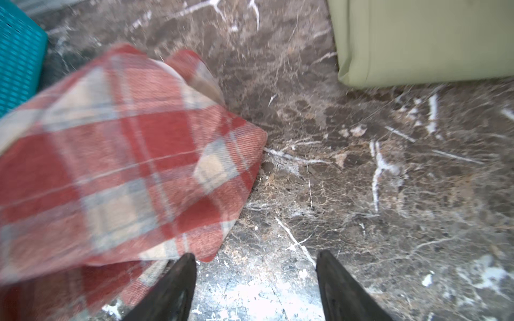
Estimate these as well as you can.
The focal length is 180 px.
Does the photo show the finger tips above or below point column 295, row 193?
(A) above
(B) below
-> (B) below
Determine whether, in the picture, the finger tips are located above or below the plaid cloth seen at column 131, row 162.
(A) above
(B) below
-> (B) below
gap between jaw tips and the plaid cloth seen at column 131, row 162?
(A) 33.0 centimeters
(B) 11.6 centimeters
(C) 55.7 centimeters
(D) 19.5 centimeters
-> (B) 11.6 centimeters
